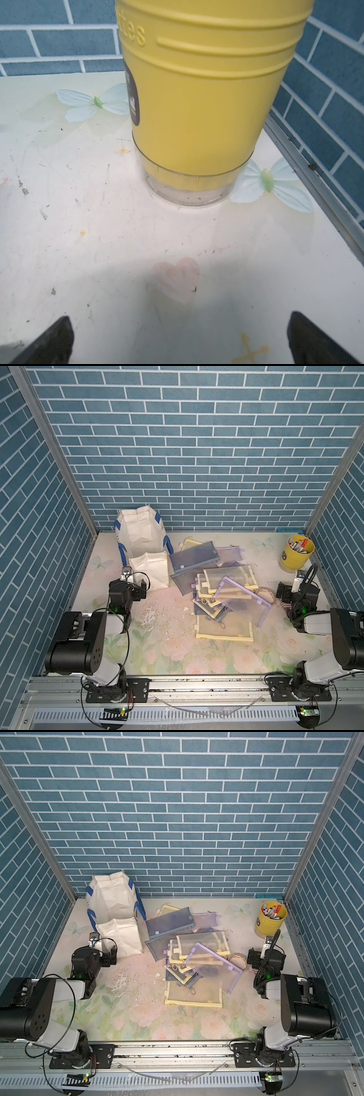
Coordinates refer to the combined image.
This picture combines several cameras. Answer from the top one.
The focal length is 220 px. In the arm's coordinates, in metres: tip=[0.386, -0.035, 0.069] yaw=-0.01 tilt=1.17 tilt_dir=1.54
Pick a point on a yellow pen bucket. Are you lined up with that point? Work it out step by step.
Yellow pen bucket: at (200, 93)
Where the gripper would land if lowered vertically: (172, 344)
Error right in the picture ≈ 0.011 m
Error up in the picture ≈ 0.092 m
Picture right, in the arm's axes = (cos(yaw), sin(yaw)) = (cos(-0.01), sin(-0.01)) = (1.000, -0.010)
Picture up, in the arm's axes = (-sin(yaw), cos(yaw)) = (0.010, 1.000)
Move = error right · picture right + error up · picture up = 0.011 · (1.000, -0.010) + 0.092 · (0.010, 1.000) = (0.012, 0.092) m
Goal = tip + move = (0.386, -0.035) + (0.012, 0.092) = (0.398, 0.057) m
Distance to move = √(0.012² + 0.092²) = 0.093 m
Lined up (within 0.02 m)? 0.093 ≥ 0.02, so no
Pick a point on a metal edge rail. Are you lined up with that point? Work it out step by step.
Metal edge rail: at (356, 233)
Where the gripper would land if lowered vertically: (172, 344)
Error right in the picture ≈ 0.194 m
Error up in the picture ≈ 0.099 m
Picture right, in the arm's axes = (cos(yaw), sin(yaw)) = (cos(-0.01), sin(-0.01)) = (1.000, -0.010)
Picture up, in the arm's axes = (-sin(yaw), cos(yaw)) = (0.010, 1.000)
Move = error right · picture right + error up · picture up = 0.194 · (1.000, -0.010) + 0.099 · (0.010, 1.000) = (0.195, 0.097) m
Goal = tip + move = (0.386, -0.035) + (0.195, 0.097) = (0.581, 0.062) m
Distance to move = √(0.195² + 0.097²) = 0.218 m
Lined up (within 0.02 m)? 0.218 ≥ 0.02, so no
